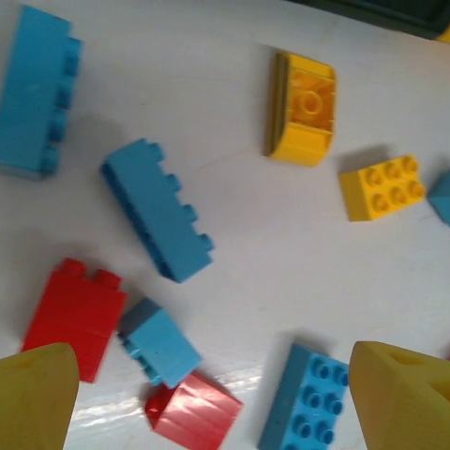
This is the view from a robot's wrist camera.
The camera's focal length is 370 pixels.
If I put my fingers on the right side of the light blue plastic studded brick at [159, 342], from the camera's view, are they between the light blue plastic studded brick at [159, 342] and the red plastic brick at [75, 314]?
No
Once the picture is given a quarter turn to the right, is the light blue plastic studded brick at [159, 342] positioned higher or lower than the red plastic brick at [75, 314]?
Lower
